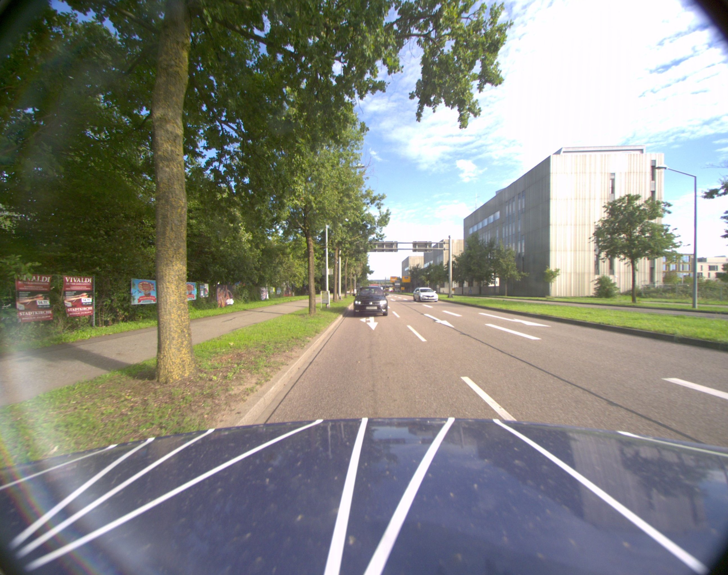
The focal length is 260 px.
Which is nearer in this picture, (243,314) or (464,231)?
(243,314)

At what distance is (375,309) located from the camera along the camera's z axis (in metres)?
13.5

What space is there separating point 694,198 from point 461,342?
2453cm

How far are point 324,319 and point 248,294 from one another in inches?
607

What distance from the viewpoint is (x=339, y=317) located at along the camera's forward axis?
13127mm

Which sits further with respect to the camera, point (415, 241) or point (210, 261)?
point (415, 241)

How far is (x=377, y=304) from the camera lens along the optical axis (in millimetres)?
13956

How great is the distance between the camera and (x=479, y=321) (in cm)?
1196

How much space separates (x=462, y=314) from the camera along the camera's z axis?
14.7m

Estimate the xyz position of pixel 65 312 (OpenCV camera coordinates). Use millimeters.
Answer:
(-8444, 619, 7183)

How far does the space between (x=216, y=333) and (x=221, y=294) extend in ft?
39.7

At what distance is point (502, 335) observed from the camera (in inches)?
334

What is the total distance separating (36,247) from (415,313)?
55.4 ft

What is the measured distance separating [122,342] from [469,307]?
18445 mm

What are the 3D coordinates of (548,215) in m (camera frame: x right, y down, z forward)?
(30.59, -12.54, 42.79)

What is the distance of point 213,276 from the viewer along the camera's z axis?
688 inches

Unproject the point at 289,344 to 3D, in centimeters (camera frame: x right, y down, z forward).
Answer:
(-204, 145, 685)

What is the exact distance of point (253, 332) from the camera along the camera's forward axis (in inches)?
352

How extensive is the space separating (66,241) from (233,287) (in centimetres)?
1333

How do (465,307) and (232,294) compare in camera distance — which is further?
(232,294)

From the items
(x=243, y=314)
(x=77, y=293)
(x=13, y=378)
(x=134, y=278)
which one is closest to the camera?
(x=13, y=378)

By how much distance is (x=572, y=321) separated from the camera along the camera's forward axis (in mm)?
10000

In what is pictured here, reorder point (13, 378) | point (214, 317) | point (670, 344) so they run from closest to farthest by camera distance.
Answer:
point (13, 378), point (670, 344), point (214, 317)
